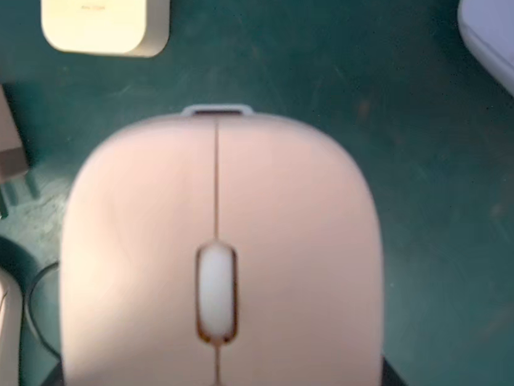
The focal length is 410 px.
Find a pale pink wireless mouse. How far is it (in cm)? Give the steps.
Pixel: (222, 304)
Opposite edges: (61, 316), (382, 319)
Size in the image = √((382 - 61)² + (319 - 316)²) = 321 px
True size ≈ 5.7 cm
Distance = focal length · true size / size in the image = 410 · 5.7 / 321 = 7.3 cm
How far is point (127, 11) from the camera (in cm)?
16.1
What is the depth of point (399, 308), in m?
0.185
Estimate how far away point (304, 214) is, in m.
0.071
